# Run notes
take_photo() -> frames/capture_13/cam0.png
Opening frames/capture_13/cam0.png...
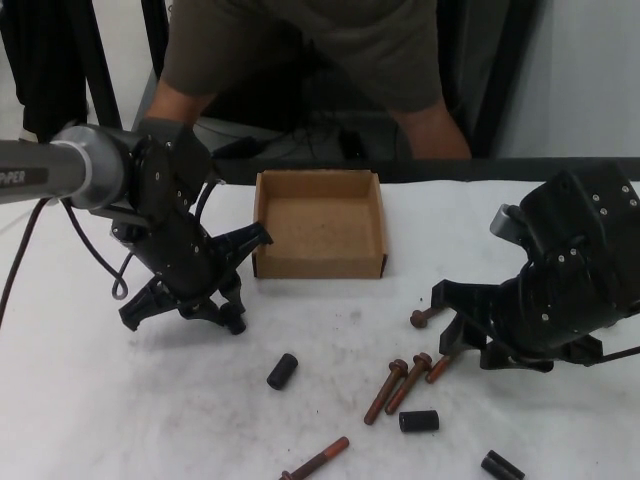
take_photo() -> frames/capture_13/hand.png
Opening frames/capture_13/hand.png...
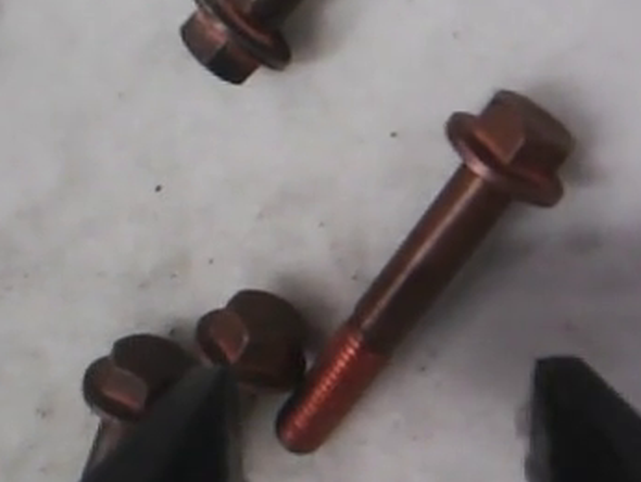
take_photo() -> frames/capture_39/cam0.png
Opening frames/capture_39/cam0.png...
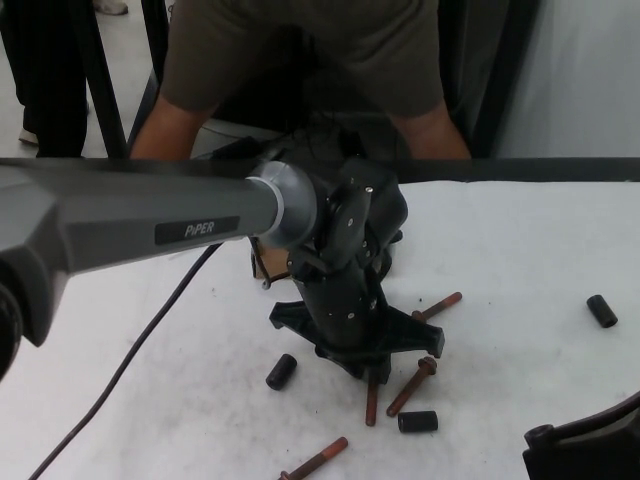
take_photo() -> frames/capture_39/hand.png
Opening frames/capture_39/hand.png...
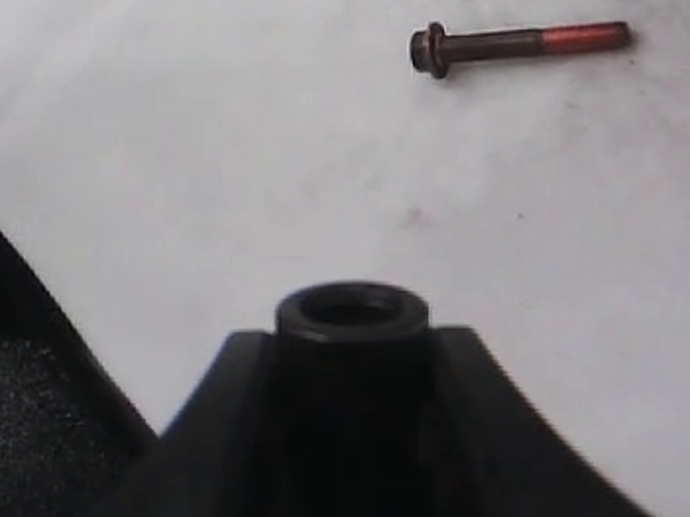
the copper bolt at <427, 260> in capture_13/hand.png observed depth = 141 mm
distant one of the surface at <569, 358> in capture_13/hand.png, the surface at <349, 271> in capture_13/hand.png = the surface at <349, 271> in capture_13/hand.png
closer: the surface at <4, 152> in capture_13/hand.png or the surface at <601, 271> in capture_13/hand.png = the surface at <601, 271> in capture_13/hand.png
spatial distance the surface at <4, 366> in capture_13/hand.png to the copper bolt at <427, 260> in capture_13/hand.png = 103 mm
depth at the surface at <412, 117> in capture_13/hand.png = 150 mm
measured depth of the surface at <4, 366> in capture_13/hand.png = 199 mm
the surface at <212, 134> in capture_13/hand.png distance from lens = 168 mm
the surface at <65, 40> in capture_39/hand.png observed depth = 448 mm
